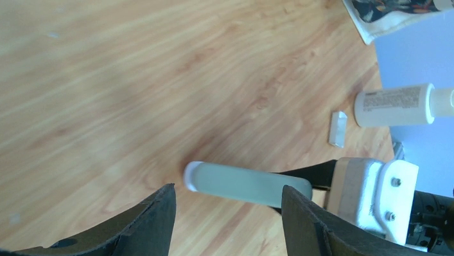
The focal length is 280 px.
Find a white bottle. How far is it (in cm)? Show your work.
Pixel: (408, 105)
Edge pixels: (405, 87), (408, 125)
Size in the image = sqrt((408 - 405)**2 + (125 - 87)**2) = 38 px
True size ~ 6.6 cm
Depth = focal length * true size / size in the image = 280 * 6.6 / 38 = 48.6 cm
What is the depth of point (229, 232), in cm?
31.6
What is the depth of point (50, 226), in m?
0.193
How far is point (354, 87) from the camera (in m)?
0.537
